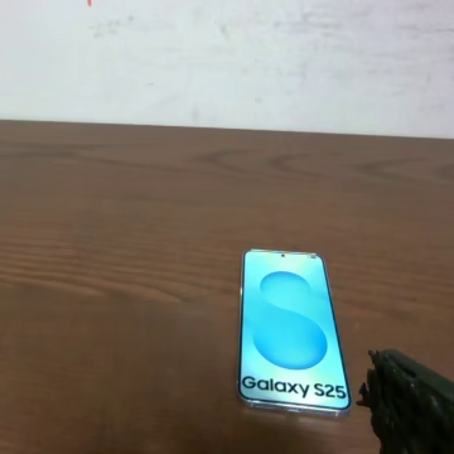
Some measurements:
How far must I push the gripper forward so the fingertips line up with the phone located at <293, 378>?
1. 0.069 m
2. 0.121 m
2.
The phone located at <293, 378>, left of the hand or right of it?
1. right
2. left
1.
